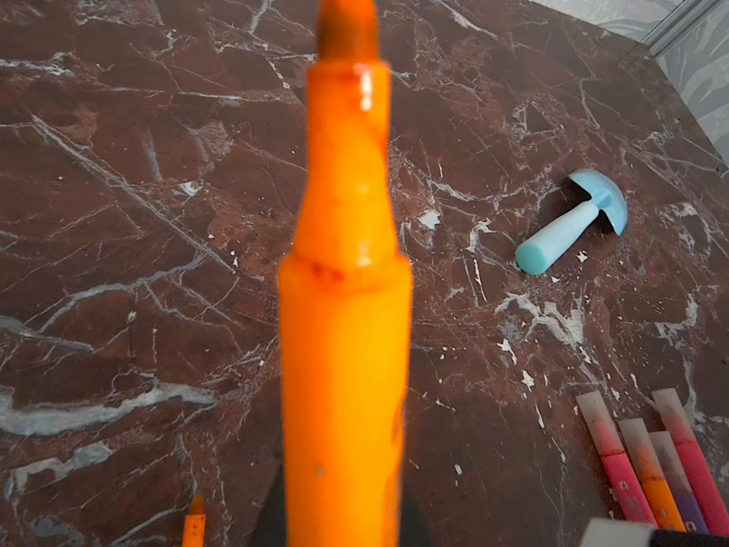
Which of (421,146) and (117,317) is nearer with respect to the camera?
(117,317)

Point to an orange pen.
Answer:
[346, 315]

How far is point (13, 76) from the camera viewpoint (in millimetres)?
219

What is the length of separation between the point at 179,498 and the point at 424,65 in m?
0.385

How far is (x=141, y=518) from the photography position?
17.4 cm

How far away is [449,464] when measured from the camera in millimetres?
242

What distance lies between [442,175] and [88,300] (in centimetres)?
26.3

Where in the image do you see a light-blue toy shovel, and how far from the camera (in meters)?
(576, 220), 0.351 meters

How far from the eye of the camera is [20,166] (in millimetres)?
203

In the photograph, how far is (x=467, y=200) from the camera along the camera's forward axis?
34.1 cm

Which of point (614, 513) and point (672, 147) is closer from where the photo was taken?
point (614, 513)

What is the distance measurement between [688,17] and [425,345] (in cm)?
79.6

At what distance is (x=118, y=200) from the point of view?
0.219 m

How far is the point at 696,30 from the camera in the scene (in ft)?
2.285

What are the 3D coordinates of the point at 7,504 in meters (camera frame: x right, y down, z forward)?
(-0.138, 0.082, 0.157)

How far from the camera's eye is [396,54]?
0.386m

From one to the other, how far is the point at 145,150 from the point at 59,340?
4.42 inches

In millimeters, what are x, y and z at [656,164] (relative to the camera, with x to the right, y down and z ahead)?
(361, -129, 515)

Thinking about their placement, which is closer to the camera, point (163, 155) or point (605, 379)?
point (163, 155)
